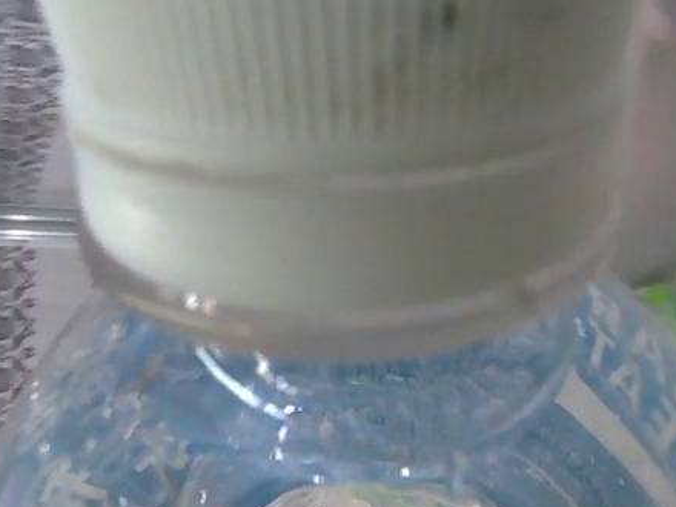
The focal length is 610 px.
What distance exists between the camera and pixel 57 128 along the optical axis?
57.6 cm

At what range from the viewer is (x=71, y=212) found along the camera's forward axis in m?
0.769

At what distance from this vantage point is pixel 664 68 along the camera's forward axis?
0.799 ft

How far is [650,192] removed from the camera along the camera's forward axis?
26.4cm

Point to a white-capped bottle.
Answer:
(346, 461)

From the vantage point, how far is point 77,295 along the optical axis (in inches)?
30.36
